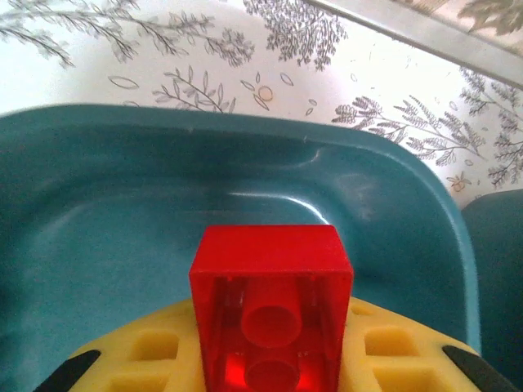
The spot at (401,211) has a depth from the camera of 121 mm.
The image puts the red brick located at (271,298) at a depth of 62 mm.
The distance between the lens and the spot at (512,236) is 147 mm.
In this image, the depth of the spot at (303,309) is roughly 65 mm.
Measured from the camera, the spot at (209,276) is 61 mm away.
Measured point to point, the red brick located at (271,298) and the spot at (512,236) are 142 mm apart.
Measured from the camera, the spot at (491,302) is 145 mm away.
